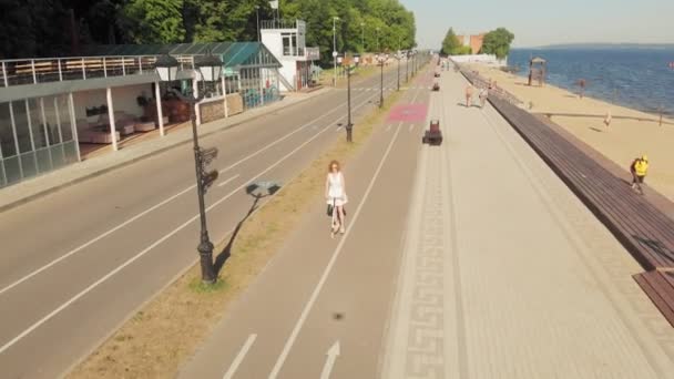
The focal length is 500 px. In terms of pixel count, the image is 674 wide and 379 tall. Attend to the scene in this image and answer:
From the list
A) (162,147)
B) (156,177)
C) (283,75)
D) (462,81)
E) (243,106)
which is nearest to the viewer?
(156,177)

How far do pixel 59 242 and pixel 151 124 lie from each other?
1841 cm

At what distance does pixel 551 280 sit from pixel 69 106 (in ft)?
67.5

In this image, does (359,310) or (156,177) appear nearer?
(359,310)

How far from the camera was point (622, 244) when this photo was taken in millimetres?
12500

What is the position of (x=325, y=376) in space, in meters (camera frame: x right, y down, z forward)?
(-0.18, 2.84, 7.61)

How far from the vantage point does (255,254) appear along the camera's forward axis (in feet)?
40.0

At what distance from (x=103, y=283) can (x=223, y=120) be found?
80.4 ft

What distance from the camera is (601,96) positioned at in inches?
2672

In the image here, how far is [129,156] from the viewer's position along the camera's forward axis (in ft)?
76.3

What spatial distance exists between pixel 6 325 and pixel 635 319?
11.5m

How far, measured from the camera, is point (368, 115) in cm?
3666

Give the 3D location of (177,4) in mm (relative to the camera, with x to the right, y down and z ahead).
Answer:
(-15436, -17910, 48594)

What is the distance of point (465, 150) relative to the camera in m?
23.9

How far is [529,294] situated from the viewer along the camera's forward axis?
10.0m

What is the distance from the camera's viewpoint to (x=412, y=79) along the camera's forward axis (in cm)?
7425

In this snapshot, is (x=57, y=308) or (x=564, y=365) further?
(x=57, y=308)

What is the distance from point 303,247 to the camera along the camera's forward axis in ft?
41.1

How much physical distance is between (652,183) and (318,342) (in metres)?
16.4

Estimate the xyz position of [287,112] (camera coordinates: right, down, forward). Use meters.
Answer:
(-3.91, -6.11, 39.72)

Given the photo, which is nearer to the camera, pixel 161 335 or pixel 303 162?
pixel 161 335

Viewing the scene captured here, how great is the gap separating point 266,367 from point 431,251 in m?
5.63

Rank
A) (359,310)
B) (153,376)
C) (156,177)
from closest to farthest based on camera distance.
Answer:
(153,376)
(359,310)
(156,177)
